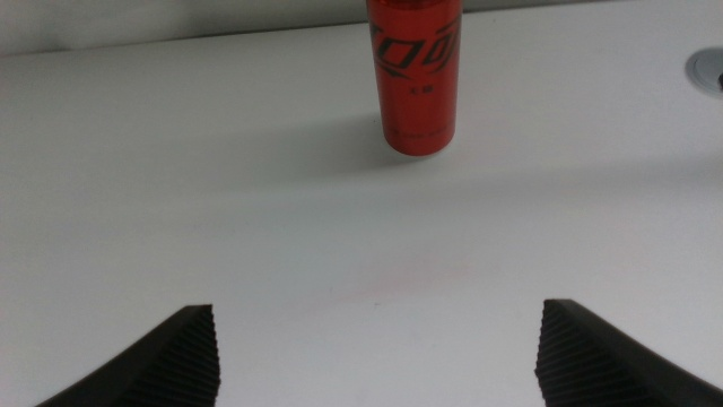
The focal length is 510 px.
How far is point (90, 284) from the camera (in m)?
0.366
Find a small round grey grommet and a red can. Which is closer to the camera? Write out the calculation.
Small round grey grommet: at (704, 67), depth ≈ 40.6 cm
Red can: at (415, 26), depth ≈ 28.5 cm
Compare the depths: 28.5 < 40.6
Closer: red can
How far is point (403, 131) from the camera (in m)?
0.369
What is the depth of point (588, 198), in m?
0.356
